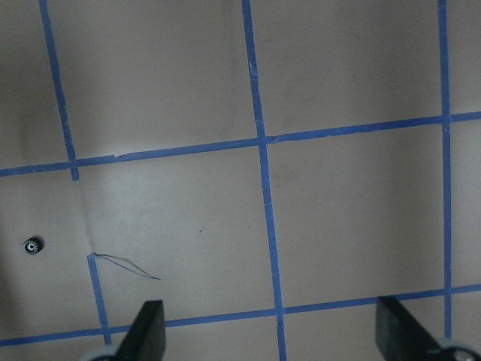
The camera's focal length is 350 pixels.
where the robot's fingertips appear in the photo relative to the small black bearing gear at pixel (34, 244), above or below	below
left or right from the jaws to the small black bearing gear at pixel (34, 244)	left
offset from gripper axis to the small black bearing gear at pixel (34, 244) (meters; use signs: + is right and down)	(-0.289, 0.061)
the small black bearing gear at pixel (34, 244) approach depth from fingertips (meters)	0.297
